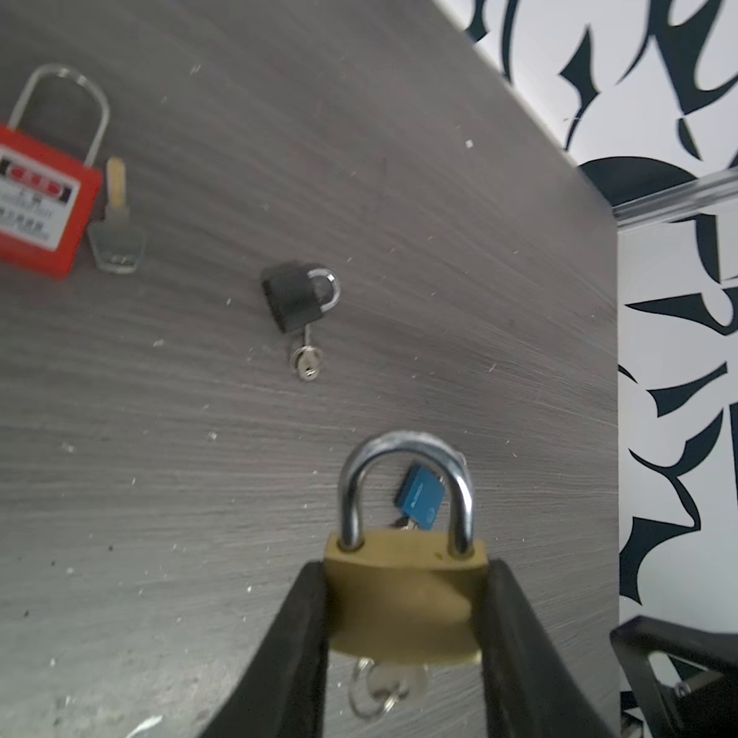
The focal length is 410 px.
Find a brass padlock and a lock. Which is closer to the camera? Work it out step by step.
Brass padlock: pixel (404, 577), depth ≈ 8.4 cm
Lock: pixel (23, 201), depth ≈ 16.5 cm
Compare the depths: 8.4 < 16.5
Answer: brass padlock
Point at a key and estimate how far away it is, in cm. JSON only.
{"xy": [117, 239], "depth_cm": 20.1}
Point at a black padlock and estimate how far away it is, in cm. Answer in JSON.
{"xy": [289, 280], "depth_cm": 25.4}
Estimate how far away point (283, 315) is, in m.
0.249
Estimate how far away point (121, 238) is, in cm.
20.3
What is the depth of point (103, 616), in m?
0.187
